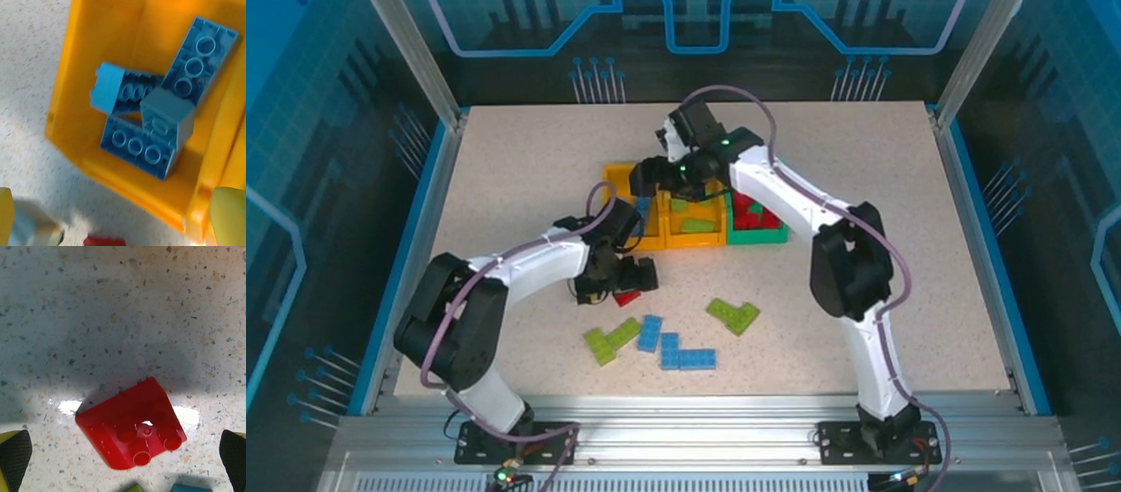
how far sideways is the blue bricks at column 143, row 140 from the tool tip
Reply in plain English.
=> Close to 1.1 inches right.
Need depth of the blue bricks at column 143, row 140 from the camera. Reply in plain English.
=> Maybe 8.2 inches.
